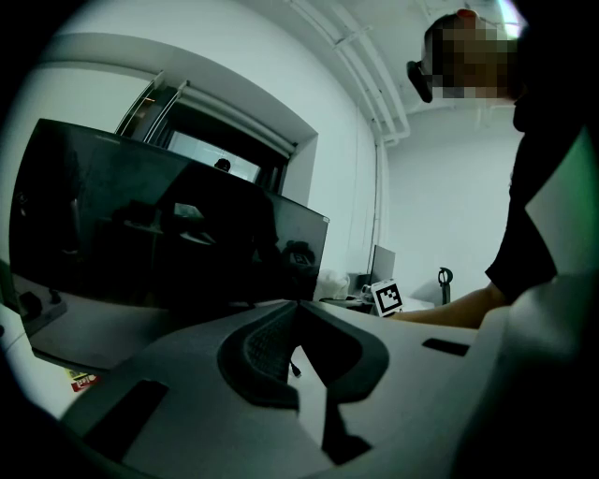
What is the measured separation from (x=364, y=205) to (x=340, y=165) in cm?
49.4

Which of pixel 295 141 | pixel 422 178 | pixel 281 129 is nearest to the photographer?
pixel 281 129

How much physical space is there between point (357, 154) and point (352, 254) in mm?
848

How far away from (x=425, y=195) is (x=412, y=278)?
3.227 feet

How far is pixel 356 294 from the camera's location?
855 millimetres

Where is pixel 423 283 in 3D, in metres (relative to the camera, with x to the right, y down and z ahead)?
(1.383, 0.540, 1.198)

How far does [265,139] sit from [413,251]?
177.0 centimetres

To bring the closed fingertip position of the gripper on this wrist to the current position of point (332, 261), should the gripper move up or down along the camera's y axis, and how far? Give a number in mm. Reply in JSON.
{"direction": "down", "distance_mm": 109}

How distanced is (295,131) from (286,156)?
16.2 cm

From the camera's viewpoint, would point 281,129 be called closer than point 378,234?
Yes

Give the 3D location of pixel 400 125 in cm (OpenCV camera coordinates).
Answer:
(141.4, -151.1, 138.9)

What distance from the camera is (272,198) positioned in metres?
0.244

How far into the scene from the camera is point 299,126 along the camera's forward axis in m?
0.651

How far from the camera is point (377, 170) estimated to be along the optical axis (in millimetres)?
1433

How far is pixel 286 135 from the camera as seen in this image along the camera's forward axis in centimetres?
72.2

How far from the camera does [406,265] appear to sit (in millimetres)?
1355

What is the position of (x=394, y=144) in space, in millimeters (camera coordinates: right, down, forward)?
(1294, -1212, 1470)

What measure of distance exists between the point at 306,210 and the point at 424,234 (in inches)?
66.98

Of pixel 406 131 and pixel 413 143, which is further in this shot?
pixel 413 143

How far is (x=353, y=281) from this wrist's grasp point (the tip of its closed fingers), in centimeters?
112.7

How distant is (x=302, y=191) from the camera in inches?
27.14

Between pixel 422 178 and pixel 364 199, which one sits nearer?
pixel 364 199

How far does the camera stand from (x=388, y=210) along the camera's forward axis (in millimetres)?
1547

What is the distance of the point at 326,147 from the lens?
0.741m

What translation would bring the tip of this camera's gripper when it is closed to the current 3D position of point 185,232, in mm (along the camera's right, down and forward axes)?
(-152, -57, 44)

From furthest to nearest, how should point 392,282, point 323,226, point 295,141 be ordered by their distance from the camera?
point 295,141, point 323,226, point 392,282

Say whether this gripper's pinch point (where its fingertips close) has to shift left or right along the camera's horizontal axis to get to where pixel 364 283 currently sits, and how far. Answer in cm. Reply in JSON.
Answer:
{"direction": "right", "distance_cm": 45.0}
